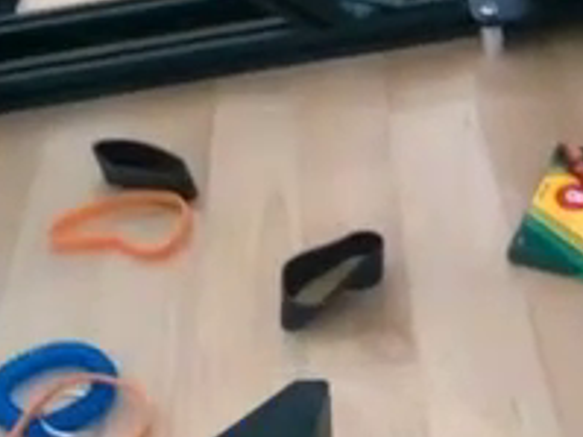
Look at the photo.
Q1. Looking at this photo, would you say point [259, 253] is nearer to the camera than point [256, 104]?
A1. yes

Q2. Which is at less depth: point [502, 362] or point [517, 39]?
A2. point [502, 362]

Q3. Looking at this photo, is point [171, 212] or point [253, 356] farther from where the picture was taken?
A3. point [171, 212]

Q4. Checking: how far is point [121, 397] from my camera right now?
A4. ~400 mm

